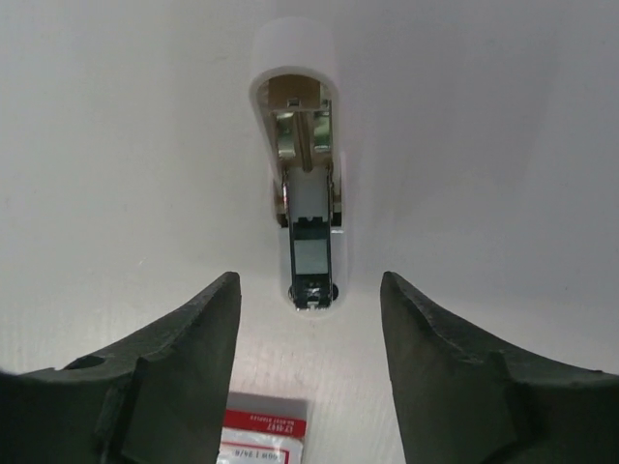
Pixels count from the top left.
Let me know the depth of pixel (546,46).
approx. 15.2 centimetres
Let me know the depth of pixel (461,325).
approx. 9.6 centimetres
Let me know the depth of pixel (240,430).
approx. 17.1 centimetres
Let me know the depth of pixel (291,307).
approx. 17.4 centimetres
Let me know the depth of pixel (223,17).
approx. 15.7 centimetres
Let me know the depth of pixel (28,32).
approx. 16.1 centimetres
